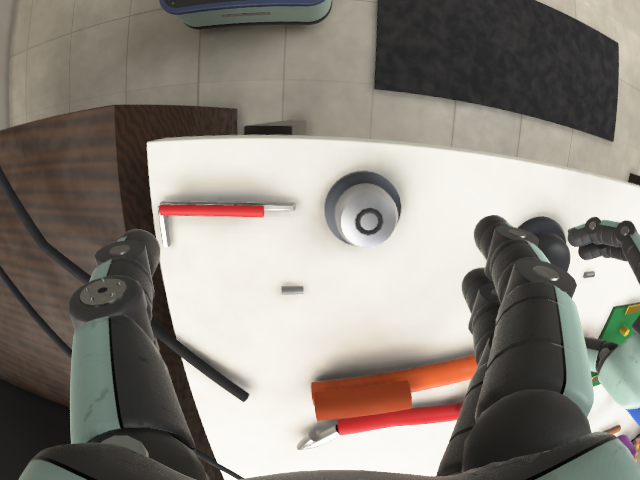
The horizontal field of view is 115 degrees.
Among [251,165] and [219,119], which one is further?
[219,119]

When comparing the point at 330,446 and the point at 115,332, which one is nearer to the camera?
the point at 115,332

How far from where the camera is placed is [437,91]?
37.99 inches

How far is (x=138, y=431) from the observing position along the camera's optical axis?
47 mm

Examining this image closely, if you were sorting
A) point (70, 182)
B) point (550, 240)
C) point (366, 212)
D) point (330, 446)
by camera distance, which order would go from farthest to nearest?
1. point (330, 446)
2. point (70, 182)
3. point (550, 240)
4. point (366, 212)

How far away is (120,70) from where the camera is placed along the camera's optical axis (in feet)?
2.995

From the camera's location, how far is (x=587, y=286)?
0.383 metres

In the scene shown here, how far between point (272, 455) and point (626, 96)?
6.468ft

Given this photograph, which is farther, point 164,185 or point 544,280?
point 164,185

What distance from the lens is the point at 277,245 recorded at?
1.137ft

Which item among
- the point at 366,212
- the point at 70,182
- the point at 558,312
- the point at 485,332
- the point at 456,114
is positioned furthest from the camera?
the point at 456,114

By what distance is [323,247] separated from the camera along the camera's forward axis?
0.348 meters

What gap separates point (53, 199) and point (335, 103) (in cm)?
87.2

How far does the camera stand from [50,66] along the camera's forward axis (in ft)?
2.839

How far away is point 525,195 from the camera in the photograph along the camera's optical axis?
0.328m

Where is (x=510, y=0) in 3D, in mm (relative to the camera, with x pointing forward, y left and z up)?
(813, -716, 900)

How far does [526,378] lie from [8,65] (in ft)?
6.173

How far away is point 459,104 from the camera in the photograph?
996 mm

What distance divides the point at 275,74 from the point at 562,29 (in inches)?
46.59

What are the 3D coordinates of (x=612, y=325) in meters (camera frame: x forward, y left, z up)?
(0.411, -0.554, -0.162)

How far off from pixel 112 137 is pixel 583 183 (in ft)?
2.058

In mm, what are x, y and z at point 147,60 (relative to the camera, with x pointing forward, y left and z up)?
(909, 620, 645)

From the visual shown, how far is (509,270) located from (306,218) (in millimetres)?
253
